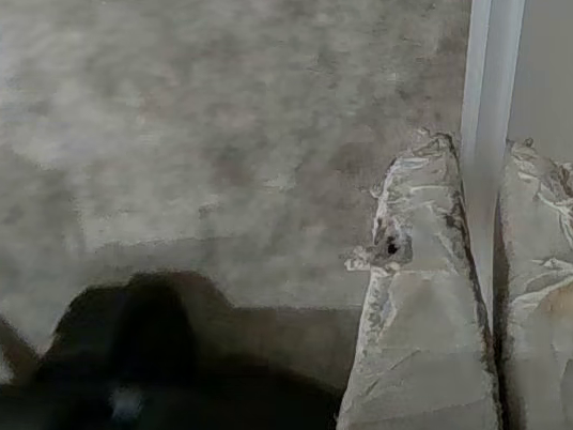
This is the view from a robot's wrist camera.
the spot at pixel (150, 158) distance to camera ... 62 centimeters
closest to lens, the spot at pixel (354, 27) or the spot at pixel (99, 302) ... the spot at pixel (354, 27)
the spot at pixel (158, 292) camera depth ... 62 centimeters
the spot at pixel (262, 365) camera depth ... 68 centimeters
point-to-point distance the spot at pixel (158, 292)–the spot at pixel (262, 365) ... 13 centimeters
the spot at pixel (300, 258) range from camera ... 62 centimeters
